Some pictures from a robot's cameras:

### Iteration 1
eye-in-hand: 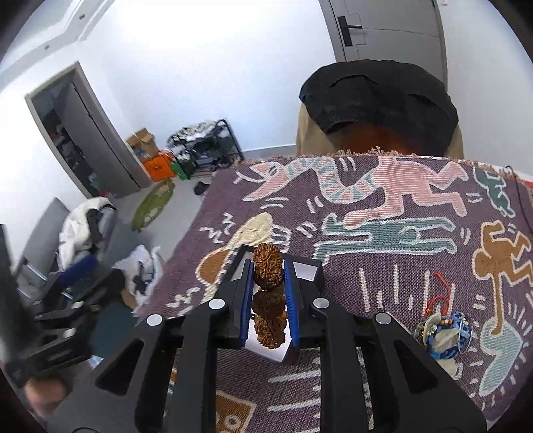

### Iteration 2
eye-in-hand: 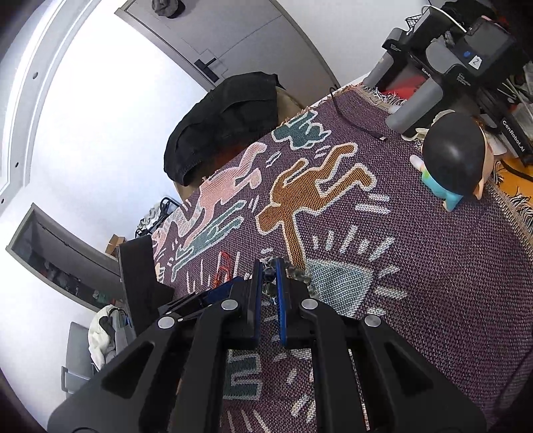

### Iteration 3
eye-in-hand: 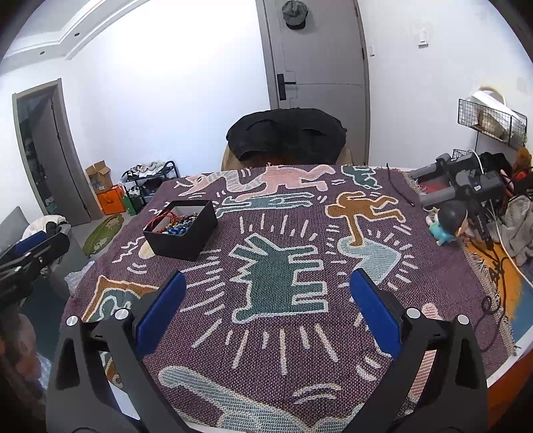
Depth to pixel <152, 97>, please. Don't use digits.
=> one hundred fifty-three centimetres
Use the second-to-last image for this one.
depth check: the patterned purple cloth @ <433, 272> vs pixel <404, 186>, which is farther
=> pixel <404, 186>
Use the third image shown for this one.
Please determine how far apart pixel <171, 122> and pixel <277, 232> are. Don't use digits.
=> one hundred eighty-five centimetres
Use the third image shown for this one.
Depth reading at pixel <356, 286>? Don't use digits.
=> ten centimetres
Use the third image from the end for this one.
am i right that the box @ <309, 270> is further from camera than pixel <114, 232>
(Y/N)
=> N
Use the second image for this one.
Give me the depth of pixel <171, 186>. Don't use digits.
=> one hundred eighty-seven centimetres
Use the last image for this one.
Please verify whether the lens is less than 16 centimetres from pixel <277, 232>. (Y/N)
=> N
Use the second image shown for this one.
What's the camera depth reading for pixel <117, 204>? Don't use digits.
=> one hundred eighty-six centimetres
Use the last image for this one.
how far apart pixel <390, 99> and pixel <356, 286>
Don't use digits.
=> one hundred fifty-five centimetres
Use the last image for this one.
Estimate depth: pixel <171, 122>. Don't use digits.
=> one hundred sixty-nine centimetres
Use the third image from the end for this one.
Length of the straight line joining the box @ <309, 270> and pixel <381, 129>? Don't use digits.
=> forty-five centimetres
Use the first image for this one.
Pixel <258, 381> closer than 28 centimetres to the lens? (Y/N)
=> Y
